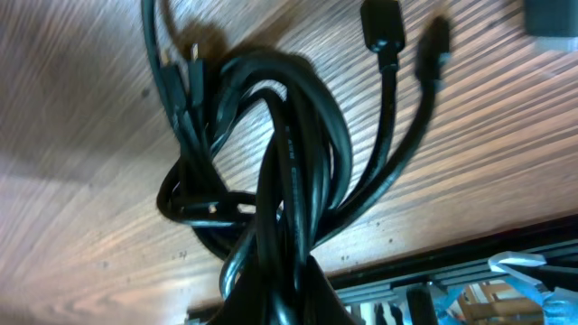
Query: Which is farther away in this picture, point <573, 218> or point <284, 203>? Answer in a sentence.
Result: Looking at point <573, 218> and point <284, 203>, the one further back is point <573, 218>.
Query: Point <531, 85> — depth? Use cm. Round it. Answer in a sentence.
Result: The picture puts point <531, 85> at a depth of 15 cm.
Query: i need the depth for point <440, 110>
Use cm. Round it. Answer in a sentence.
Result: The depth of point <440, 110> is 16 cm.
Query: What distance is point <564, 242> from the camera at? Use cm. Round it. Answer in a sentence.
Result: Measured from the camera, point <564, 242> is 23 cm away.
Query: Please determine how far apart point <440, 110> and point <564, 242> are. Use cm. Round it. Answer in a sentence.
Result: distance from point <440, 110> to point <564, 242> is roughly 18 cm
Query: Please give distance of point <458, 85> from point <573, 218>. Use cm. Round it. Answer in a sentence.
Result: The Euclidean distance from point <458, 85> to point <573, 218> measures 18 cm.
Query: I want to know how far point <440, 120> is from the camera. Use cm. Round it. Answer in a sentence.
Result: In camera coordinates, point <440, 120> has a depth of 17 cm.
